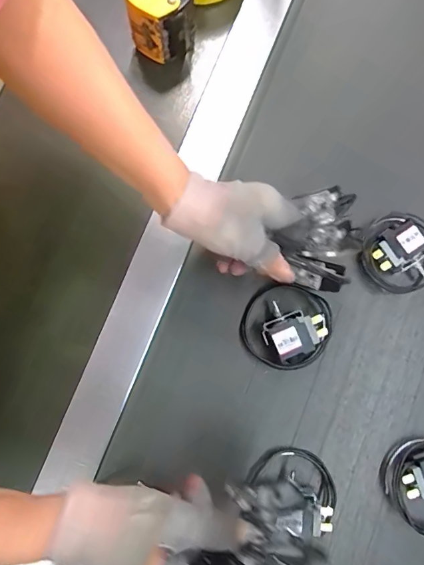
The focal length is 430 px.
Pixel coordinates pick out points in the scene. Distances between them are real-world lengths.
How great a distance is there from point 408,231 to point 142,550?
0.361 metres

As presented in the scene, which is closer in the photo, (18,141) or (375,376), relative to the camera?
(375,376)

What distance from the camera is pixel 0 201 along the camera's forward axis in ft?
1.647

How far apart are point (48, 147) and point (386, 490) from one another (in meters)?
0.525

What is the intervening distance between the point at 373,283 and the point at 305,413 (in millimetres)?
150

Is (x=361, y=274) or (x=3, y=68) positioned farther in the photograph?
(x=361, y=274)

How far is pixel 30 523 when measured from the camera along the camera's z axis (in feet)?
0.850

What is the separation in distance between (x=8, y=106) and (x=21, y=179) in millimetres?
79

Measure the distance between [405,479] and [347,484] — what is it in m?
0.054

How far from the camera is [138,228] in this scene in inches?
21.23

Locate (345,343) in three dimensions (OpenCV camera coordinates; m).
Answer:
(0.138, 0.063, 0.431)

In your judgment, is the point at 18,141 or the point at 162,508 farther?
the point at 18,141

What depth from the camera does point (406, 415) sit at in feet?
1.375

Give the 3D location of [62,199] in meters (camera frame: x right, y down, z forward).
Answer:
(-0.179, -0.099, 0.527)

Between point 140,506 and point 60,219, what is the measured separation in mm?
367

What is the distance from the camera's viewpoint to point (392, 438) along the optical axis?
41.7cm

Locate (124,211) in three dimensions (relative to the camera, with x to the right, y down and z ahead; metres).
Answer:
(-0.109, -0.089, 0.541)

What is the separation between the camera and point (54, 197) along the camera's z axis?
0.524m

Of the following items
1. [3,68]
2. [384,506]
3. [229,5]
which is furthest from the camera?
[229,5]

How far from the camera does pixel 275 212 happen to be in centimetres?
35.0

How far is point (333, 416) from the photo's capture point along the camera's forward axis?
1.374ft

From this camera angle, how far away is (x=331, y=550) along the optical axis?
0.394 metres

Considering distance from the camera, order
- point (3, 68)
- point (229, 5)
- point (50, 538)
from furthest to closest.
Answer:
point (229, 5) > point (3, 68) > point (50, 538)
